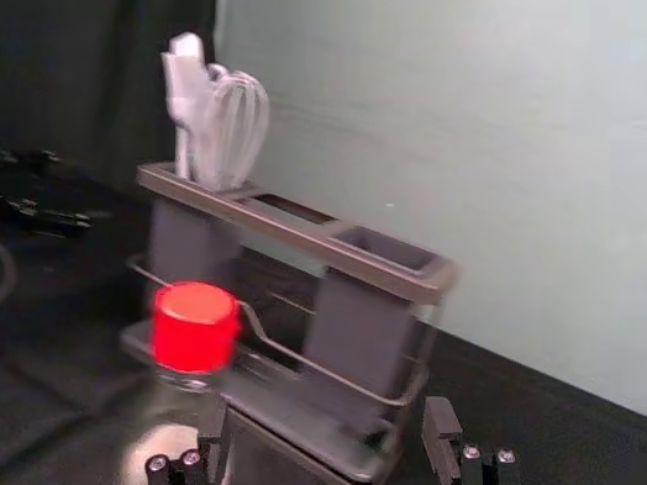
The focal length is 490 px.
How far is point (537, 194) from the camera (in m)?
0.754
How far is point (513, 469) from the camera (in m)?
0.132
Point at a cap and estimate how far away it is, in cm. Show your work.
Location: (196, 315)
Endpoints: (195, 281), (195, 372)
Span in pixels = 372 - 281 = 91 px
Physical span ≈ 3.3 cm
Depth = focal length * physical span / span in pixels = 490 * 3.3 / 91 = 17.8 cm
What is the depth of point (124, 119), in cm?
93.3
